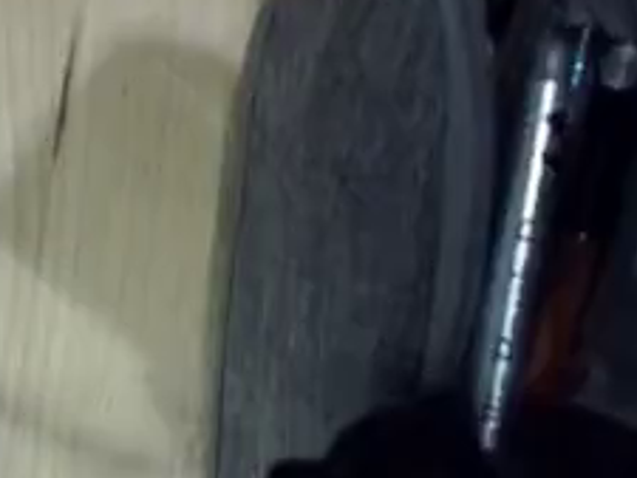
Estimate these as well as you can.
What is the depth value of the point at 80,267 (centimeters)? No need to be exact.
27 centimeters.
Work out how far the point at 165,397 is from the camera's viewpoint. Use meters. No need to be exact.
0.28 meters.
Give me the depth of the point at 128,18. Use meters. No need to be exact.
0.26 meters.
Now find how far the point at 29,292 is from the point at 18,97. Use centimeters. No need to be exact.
5 centimeters.
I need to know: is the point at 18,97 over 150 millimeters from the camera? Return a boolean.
True
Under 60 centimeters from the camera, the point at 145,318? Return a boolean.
True
